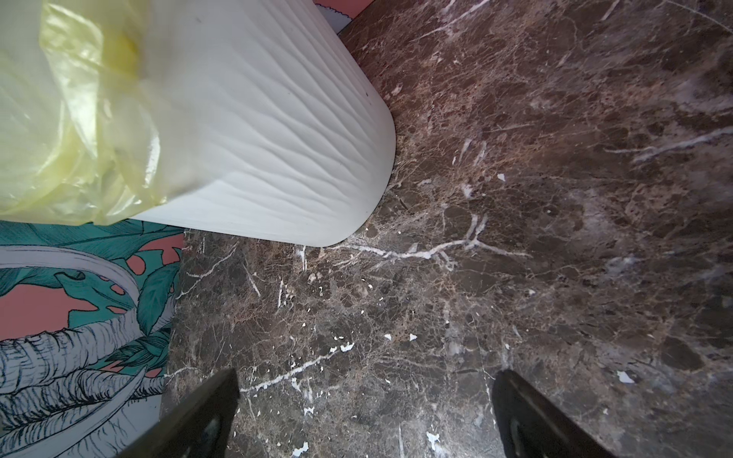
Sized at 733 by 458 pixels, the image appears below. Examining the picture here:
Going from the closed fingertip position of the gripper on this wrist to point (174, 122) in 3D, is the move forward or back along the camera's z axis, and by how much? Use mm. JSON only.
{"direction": "forward", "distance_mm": 43}

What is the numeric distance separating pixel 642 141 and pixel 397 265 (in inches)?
8.34

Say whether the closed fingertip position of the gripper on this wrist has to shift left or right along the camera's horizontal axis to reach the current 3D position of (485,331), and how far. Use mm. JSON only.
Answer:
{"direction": "right", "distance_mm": 104}

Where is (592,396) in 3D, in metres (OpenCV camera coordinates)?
(0.156, 0.102, 0.174)

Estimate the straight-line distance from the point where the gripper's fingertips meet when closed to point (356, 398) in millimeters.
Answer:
220

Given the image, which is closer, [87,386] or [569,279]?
[569,279]

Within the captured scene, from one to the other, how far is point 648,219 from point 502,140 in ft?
0.382

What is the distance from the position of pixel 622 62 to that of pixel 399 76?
0.215 meters

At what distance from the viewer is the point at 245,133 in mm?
169

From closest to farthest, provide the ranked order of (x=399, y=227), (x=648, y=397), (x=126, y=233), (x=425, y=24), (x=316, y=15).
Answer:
(x=648, y=397) < (x=316, y=15) < (x=399, y=227) < (x=425, y=24) < (x=126, y=233)

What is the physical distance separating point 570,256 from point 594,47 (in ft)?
0.538

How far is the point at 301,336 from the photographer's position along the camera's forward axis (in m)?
0.349

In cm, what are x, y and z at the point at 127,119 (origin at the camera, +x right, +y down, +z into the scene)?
(-10.6, -4.9, 11.6)

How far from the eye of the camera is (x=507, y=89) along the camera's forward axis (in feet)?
0.811

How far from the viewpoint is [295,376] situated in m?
0.342

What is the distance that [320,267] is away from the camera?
1.155ft

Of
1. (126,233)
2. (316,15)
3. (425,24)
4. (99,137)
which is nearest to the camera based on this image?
(99,137)

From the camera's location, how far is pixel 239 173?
18.2 cm

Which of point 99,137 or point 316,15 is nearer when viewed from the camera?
point 99,137

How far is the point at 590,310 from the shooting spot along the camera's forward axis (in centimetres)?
18.3

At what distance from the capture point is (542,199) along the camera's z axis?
21.3 centimetres

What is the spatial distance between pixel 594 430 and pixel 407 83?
1.147 feet

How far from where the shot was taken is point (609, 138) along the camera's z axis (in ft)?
0.640

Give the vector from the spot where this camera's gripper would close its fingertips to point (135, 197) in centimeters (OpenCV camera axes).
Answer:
(-12.6, -7.0, 4.7)

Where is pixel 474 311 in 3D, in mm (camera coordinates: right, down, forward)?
(99, 63, 228)

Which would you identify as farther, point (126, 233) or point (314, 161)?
point (126, 233)

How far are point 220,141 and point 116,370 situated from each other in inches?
26.60
